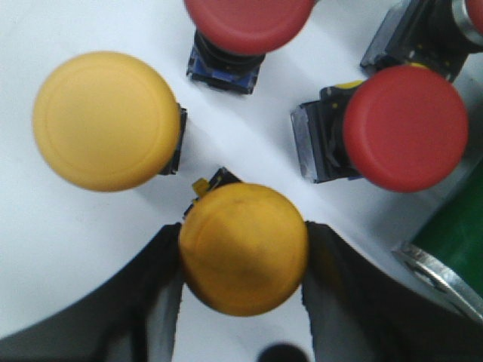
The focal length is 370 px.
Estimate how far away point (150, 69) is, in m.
0.103
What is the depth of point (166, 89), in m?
0.103
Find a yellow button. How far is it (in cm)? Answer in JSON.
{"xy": [106, 111], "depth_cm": 9.9}
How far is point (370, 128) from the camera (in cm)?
10.8
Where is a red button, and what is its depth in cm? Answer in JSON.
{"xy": [406, 118], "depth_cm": 10.9}
